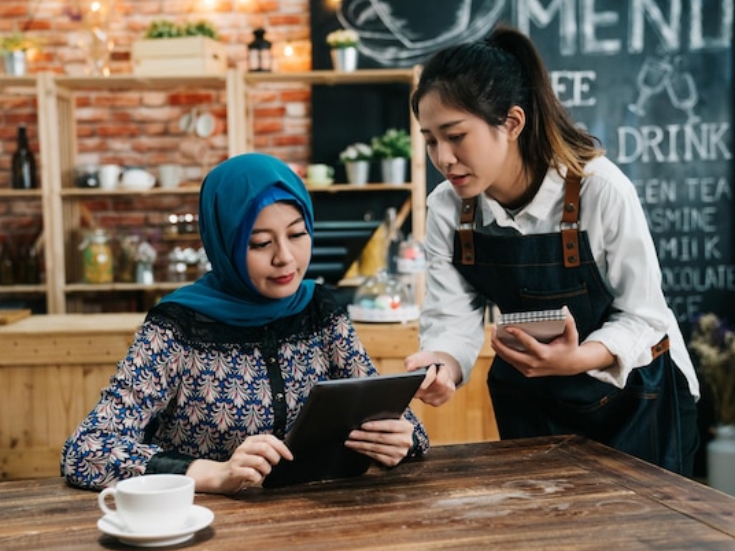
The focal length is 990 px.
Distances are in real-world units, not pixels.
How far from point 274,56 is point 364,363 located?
3291 millimetres

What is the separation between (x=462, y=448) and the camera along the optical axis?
6.40ft

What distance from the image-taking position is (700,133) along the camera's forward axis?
5025 millimetres

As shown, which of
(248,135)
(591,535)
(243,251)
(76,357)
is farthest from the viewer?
(248,135)

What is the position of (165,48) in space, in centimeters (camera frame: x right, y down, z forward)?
(-95, -106, 465)

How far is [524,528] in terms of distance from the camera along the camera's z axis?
145cm

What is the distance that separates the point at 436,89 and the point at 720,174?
3.44m

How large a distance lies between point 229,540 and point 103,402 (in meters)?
0.50

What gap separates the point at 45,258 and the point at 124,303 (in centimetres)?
47

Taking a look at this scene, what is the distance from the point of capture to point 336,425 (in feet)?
5.47

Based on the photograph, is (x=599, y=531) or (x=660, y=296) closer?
(x=599, y=531)

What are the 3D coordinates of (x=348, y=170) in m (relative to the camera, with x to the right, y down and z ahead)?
(-0.09, -0.51, 4.82)

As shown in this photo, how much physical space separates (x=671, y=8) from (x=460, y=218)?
3.30 metres

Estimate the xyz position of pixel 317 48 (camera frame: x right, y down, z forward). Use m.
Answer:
(-0.25, -1.15, 5.02)

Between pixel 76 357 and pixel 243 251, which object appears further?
pixel 76 357

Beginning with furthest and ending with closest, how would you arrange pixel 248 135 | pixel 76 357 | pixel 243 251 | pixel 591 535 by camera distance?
pixel 248 135 → pixel 76 357 → pixel 243 251 → pixel 591 535

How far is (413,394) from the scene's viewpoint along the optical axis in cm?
173

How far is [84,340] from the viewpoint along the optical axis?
3950 mm

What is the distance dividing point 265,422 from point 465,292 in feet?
1.97

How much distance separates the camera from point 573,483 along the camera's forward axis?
1.68 meters

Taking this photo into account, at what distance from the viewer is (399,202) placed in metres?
5.04

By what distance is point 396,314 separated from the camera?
13.1ft

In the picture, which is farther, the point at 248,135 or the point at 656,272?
the point at 248,135
